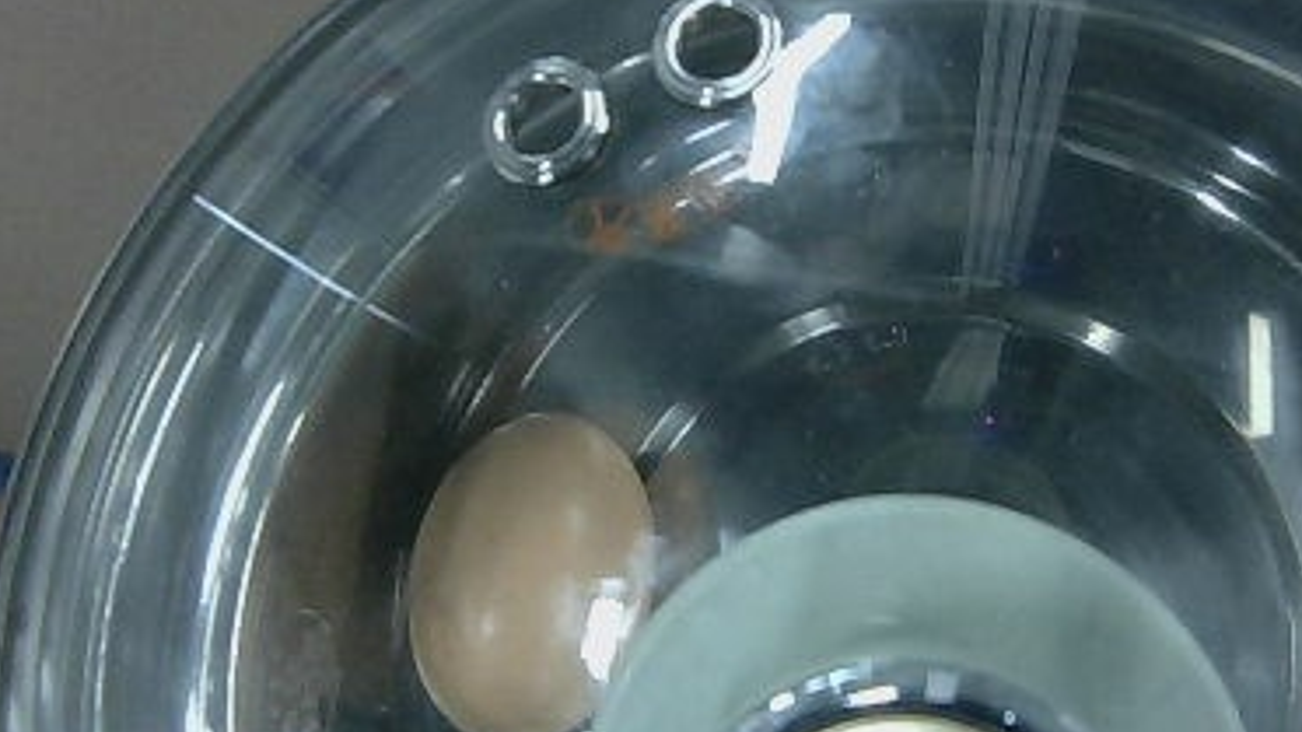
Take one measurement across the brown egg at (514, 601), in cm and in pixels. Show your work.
Physical size ≈ 5.6 cm
Edges: (460, 725), (592, 424)
Apparent size = √((592 − 460)² + (725 − 424)²) = 329 px
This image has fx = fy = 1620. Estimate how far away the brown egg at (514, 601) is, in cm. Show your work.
Distance = focal length × physical size ÷ apparent size = 1620 × 5.6 ÷ 329 = 27.6 cm
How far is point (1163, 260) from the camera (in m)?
0.275
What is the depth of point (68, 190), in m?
0.365
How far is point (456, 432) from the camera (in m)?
0.260
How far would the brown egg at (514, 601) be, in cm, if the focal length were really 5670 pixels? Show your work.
Distance = focal length × physical size ÷ apparent size = 5670 × 5.6 ÷ 329 = 96.5 cm
